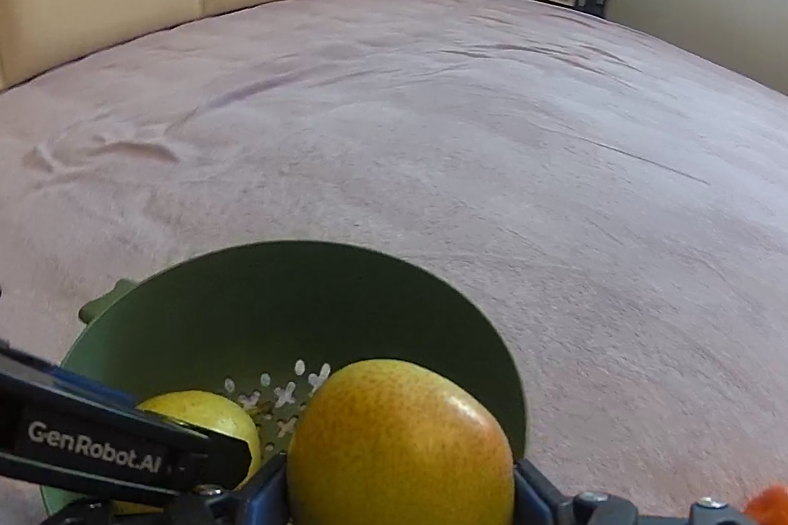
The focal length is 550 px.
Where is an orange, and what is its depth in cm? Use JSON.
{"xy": [781, 508], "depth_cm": 22.6}
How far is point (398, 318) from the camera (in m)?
0.27
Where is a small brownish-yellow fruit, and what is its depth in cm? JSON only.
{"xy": [400, 465], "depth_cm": 10.8}
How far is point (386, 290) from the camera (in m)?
0.27
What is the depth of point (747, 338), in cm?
36.7
